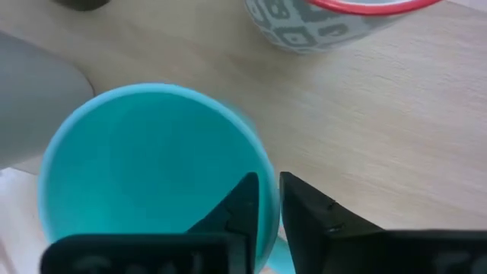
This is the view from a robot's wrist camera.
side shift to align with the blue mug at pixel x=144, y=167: Left by 6.9 cm
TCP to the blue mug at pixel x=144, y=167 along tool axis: 3.3 cm
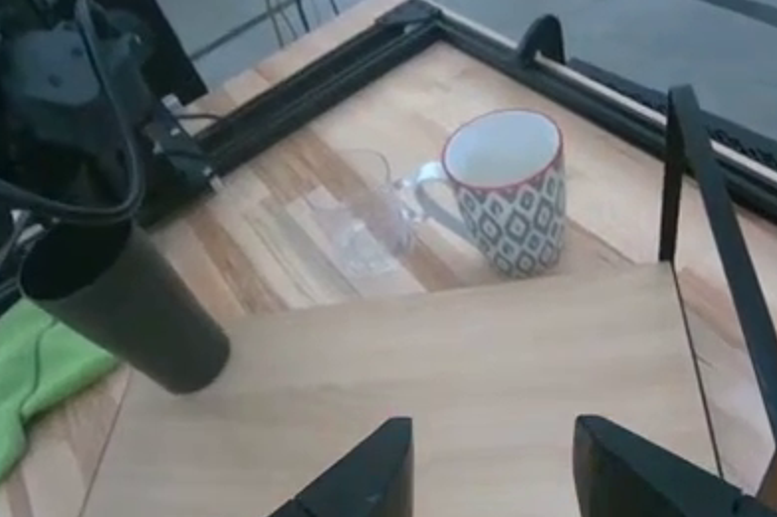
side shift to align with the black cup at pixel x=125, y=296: Left by 19.1 cm
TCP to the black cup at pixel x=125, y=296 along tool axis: 26.2 cm
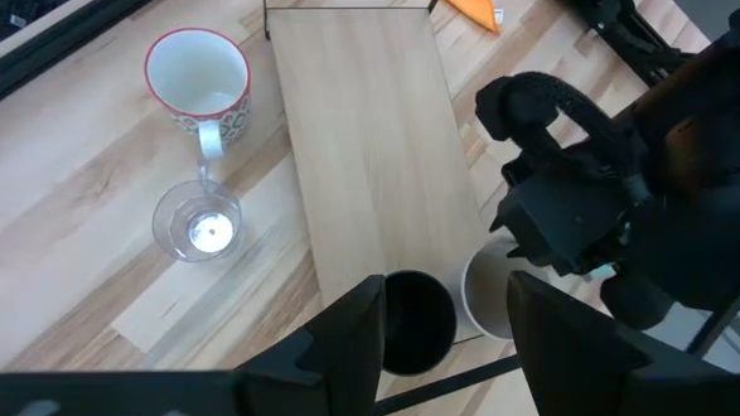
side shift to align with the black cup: Left by 0.1 cm
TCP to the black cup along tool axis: 19.0 cm
